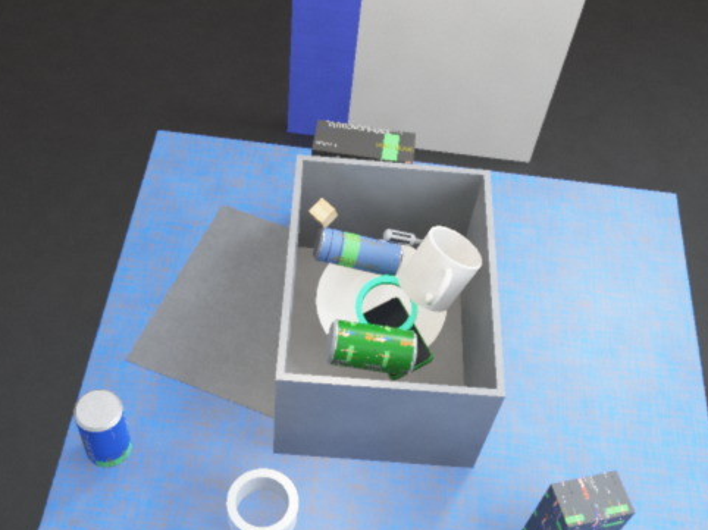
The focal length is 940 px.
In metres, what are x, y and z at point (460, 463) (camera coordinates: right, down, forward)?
(0.158, 0.294, 1.385)

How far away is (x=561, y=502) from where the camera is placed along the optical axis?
1194mm

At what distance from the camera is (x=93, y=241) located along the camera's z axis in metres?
2.750

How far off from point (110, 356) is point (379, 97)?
5.492 ft

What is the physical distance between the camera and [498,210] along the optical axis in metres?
1.712

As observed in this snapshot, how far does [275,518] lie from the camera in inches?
52.08

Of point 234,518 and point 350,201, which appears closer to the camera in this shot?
point 234,518

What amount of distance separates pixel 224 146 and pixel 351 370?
533 millimetres

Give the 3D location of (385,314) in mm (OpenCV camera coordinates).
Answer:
(49, 78, 1459)

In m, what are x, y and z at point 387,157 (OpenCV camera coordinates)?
(0.052, -0.169, 1.487)

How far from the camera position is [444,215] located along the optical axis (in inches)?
60.50

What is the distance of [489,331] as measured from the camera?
131.0 cm

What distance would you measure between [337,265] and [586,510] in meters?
0.525

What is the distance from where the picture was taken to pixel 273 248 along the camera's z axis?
1.614 m

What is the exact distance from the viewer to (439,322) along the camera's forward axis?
1.466 m

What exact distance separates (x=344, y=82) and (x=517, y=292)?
1460 millimetres

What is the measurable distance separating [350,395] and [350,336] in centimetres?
10.5

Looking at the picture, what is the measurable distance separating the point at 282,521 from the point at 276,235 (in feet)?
1.779

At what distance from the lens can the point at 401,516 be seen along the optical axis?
52.85 inches
